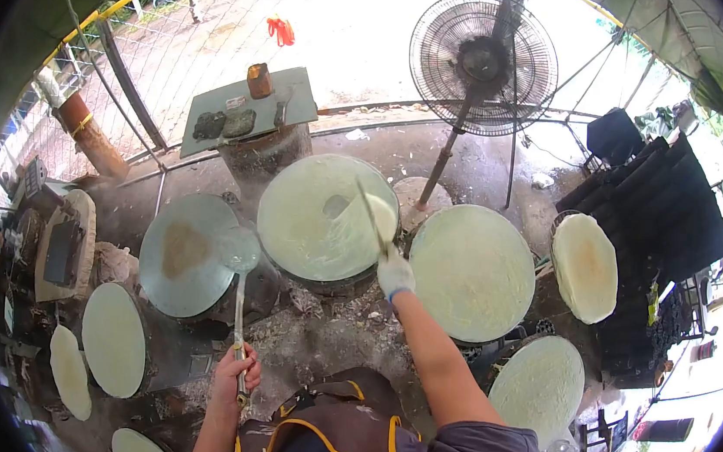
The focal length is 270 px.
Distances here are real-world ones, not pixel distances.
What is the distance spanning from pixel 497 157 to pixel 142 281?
2.362 m

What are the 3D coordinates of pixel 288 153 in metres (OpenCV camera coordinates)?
(-0.254, -0.249, 0.880)

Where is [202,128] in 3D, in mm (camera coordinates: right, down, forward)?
(-511, -307, 701)

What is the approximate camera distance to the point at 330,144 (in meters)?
1.827

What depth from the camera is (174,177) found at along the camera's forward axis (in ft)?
5.458

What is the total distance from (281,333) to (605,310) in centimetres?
151.1

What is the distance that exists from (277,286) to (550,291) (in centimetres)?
112.4

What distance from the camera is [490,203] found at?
176.0 centimetres

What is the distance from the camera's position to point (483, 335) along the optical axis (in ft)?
1.975

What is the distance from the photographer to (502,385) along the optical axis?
0.550 metres

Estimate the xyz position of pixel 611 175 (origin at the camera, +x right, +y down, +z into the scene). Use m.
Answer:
(1.711, -0.339, 1.196)

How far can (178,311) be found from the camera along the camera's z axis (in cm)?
58.5

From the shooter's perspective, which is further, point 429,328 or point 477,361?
point 477,361

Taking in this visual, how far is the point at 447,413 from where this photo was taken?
278 mm

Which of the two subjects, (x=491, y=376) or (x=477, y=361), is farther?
(x=477, y=361)

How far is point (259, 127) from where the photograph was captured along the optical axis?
29.65 inches

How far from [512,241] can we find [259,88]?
944 mm

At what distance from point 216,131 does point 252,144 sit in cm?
13.7

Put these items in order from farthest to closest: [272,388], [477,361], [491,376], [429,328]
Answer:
[272,388] > [477,361] > [491,376] > [429,328]

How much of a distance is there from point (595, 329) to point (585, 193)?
96.2 cm

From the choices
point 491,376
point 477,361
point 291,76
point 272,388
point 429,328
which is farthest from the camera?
point 272,388

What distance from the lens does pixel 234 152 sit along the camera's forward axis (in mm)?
769
